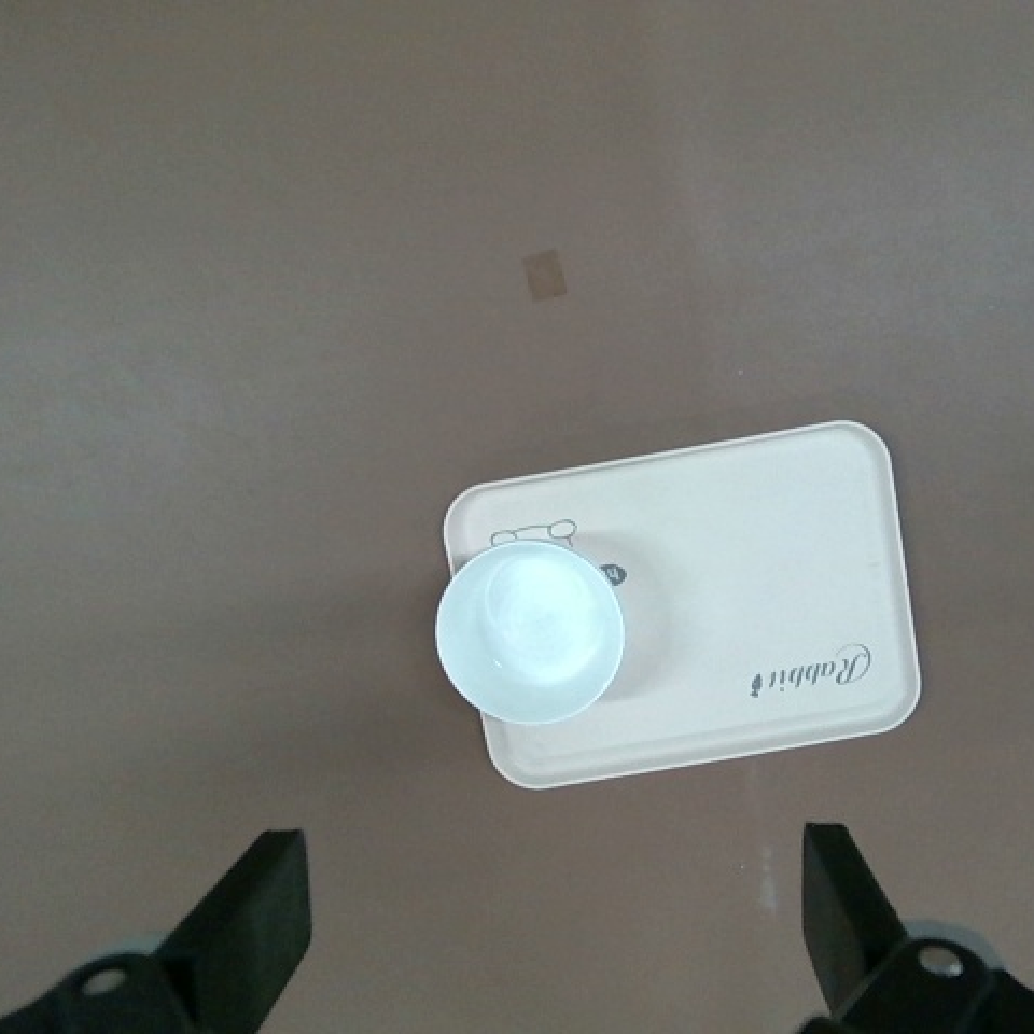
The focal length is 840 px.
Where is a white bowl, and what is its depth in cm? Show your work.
Pixel: (531, 623)
Edge pixels: (436, 632), (623, 632)
Size in the image = 623 - 436 = 187 px
Real size ≈ 11.9 cm
Distance = focal length × real size / size in the image = 840 × 11.9 / 187 = 53.5 cm
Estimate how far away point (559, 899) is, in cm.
60.9
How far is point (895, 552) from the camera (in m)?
0.57
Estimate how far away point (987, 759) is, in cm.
59.0
